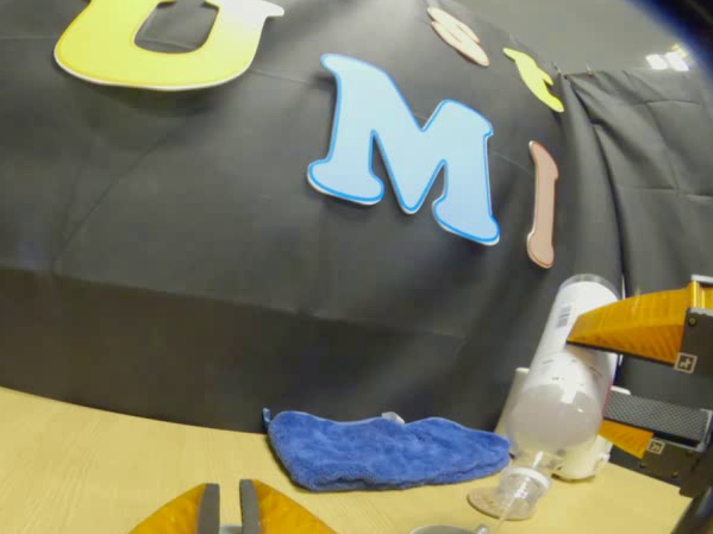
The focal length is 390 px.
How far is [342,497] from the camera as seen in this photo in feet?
1.023

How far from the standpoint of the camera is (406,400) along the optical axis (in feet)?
1.873

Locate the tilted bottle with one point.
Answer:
[563, 391]

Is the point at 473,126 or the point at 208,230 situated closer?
the point at 208,230

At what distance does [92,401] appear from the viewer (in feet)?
1.169

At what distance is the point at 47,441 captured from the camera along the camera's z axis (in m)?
0.228

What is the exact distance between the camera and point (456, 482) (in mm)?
405

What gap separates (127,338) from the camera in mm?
384

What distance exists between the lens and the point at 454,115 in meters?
0.683

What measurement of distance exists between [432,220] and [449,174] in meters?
0.112

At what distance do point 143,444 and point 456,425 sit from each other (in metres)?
0.495

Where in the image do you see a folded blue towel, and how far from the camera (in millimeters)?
(386,448), 428 millimeters

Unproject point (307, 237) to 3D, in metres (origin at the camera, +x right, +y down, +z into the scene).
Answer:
(-0.064, -0.045, 0.507)

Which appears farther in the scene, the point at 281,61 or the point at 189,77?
the point at 281,61

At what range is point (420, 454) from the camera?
1.423 ft

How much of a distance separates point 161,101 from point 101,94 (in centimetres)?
8.5

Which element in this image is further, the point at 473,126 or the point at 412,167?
the point at 473,126

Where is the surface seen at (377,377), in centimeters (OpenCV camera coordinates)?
(3.8, 18.2, 54.6)

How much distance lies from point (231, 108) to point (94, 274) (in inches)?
12.60
